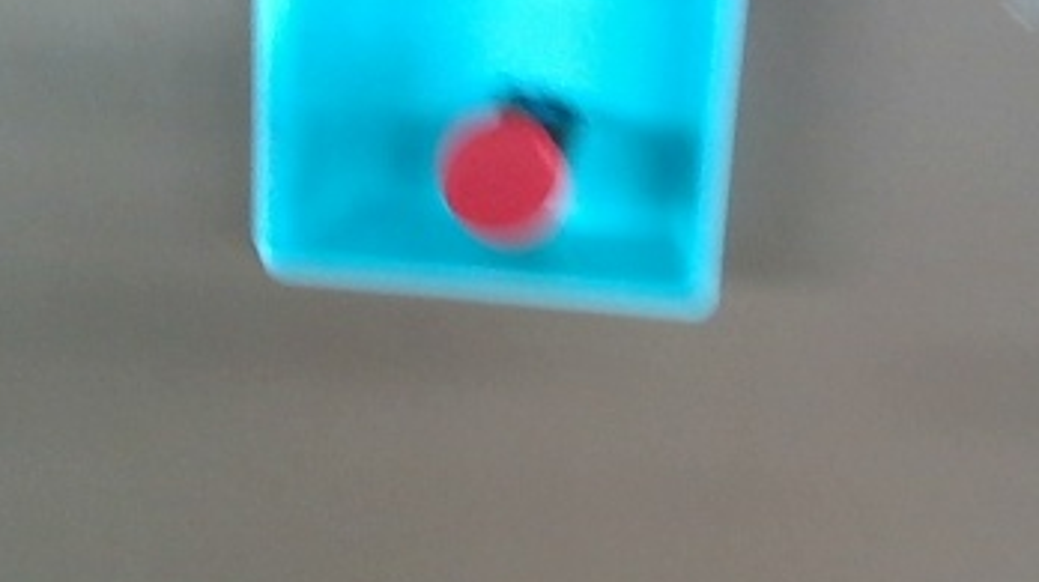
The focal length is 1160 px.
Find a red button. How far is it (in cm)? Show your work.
Location: (503, 162)
Endpoints: (465, 127), (549, 232)
Apparent size = sqrt((549 - 465)**2 + (232 - 127)**2) = 134 px
Physical size ~ 4.0 cm
Distance from the camera = focal length * physical size / apparent size = 1160 * 4.0 / 134 = 34.6 cm
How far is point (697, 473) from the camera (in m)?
0.453
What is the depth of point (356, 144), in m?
0.425
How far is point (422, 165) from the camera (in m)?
0.428
